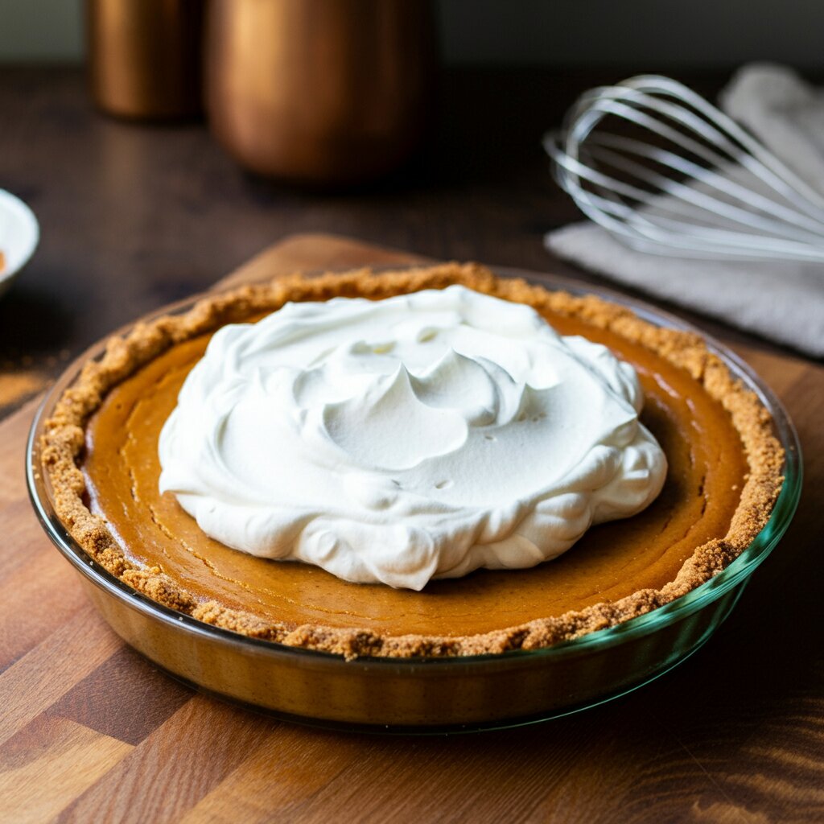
Find out if the pumpkin pie is farther than 90 centimetres from the camera
Answer yes or no. -> No
Find out if the clear glass dish rim is farther than 22 centimetres from the camera
Answer yes or no. -> Yes
Find out if the whipped cream swirl is farther than 73 centimetres from the camera
Answer yes or no. -> No
